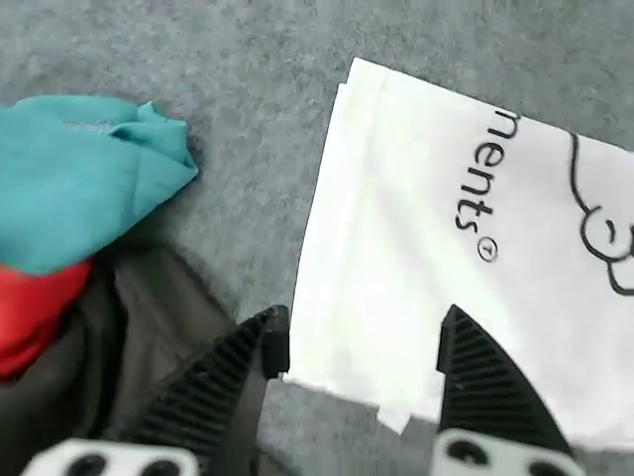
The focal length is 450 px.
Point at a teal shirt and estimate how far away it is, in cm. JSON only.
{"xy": [80, 169], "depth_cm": 17.2}
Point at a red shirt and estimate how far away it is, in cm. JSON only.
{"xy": [34, 306], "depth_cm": 16.4}
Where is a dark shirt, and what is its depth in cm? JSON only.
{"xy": [139, 327], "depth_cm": 18.6}
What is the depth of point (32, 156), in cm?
17.1
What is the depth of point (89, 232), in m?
0.17
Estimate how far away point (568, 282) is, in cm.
21.1
